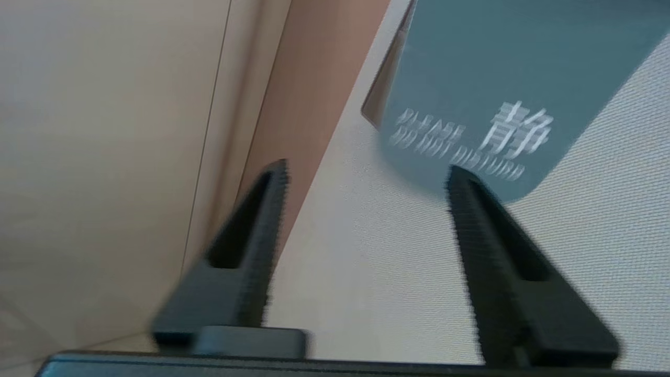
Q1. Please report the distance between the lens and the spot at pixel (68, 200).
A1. ~45cm

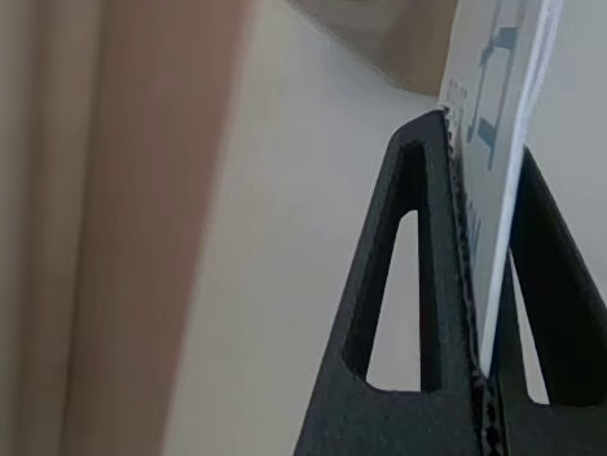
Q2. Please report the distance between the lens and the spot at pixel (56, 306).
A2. ~71cm

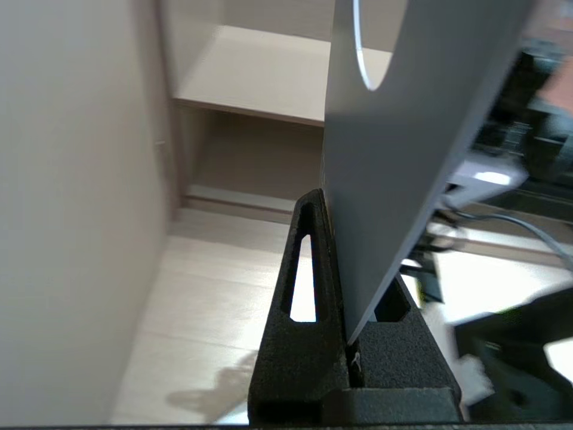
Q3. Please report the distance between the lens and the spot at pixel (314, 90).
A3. ~99cm

